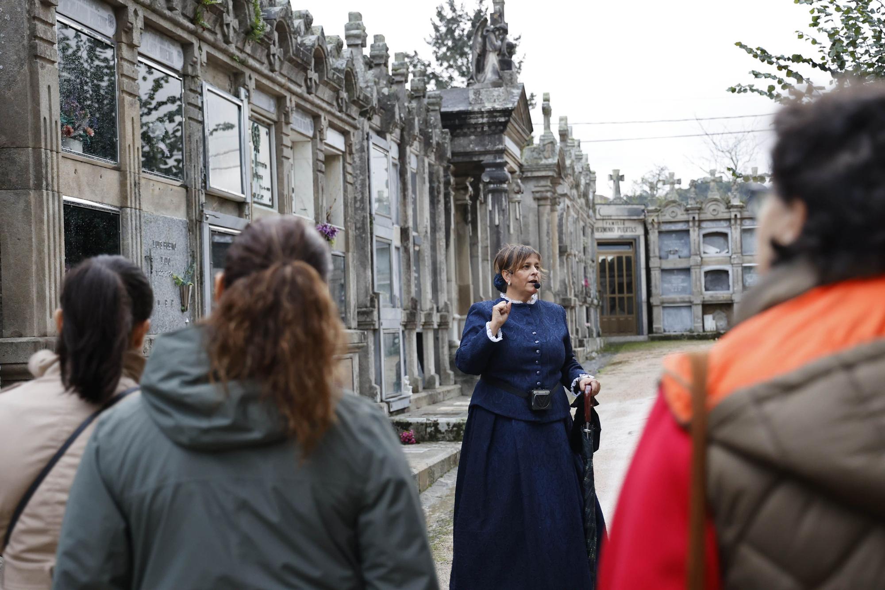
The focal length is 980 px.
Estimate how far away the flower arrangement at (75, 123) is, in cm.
660.5
